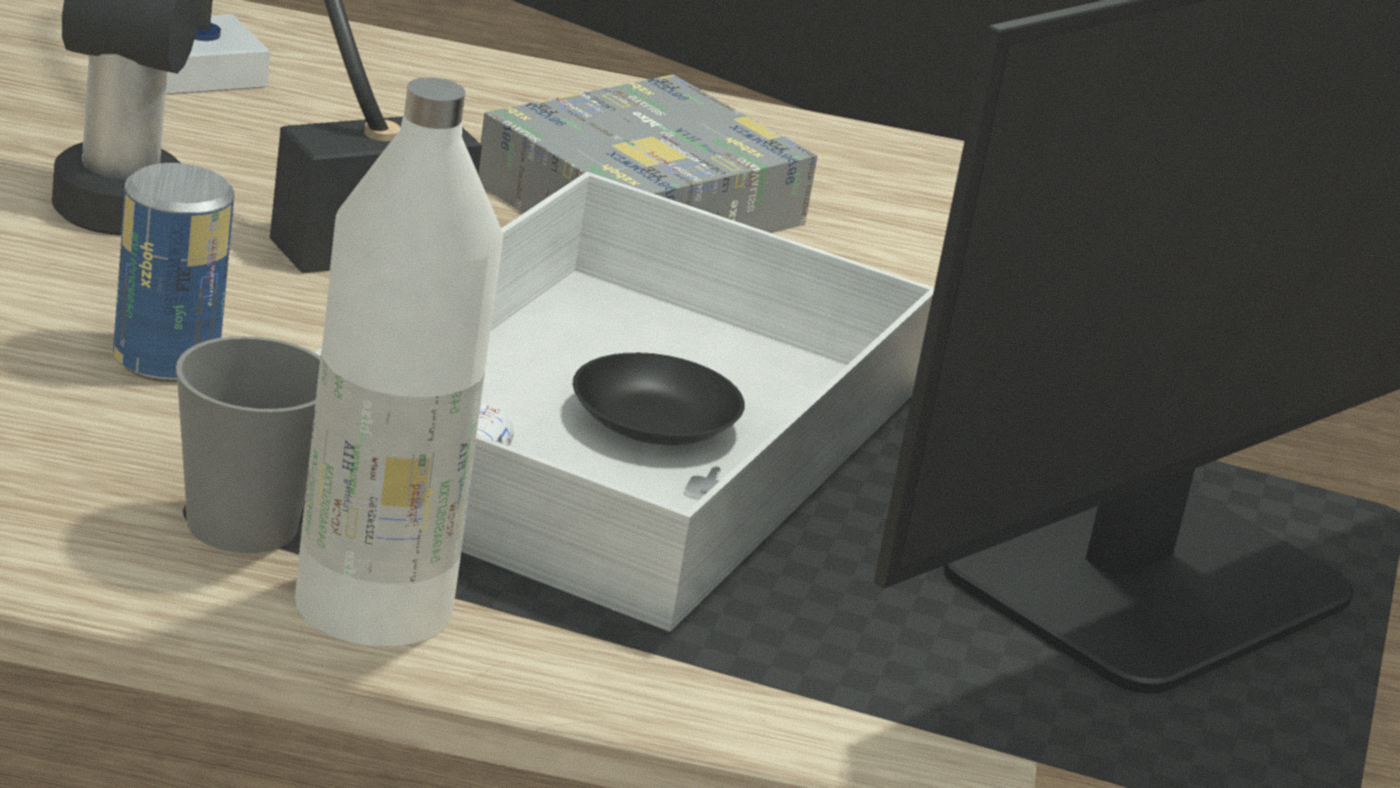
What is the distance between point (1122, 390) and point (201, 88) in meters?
0.865

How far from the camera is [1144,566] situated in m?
1.914

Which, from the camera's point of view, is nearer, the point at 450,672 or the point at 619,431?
the point at 450,672

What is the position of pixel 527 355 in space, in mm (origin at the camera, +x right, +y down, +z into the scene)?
(-112, -25, 2054)

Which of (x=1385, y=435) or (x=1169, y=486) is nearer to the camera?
(x=1169, y=486)

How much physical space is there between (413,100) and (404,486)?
0.689ft

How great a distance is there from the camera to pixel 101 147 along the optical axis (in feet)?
6.941

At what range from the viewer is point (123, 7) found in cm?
206.2

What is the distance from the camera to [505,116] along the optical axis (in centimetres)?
226.4

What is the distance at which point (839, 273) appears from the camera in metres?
2.090

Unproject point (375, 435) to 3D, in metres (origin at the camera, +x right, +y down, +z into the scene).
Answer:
(-0.171, 0.022, 1.667)

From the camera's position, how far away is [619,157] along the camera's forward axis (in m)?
2.229

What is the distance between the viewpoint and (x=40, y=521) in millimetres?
1789

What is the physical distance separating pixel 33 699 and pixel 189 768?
195 mm

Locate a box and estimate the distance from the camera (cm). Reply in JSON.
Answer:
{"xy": [650, 152], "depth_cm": 224.6}

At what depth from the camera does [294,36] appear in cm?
248.7

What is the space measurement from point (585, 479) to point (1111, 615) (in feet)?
1.073

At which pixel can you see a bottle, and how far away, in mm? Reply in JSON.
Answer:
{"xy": [400, 384], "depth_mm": 1653}
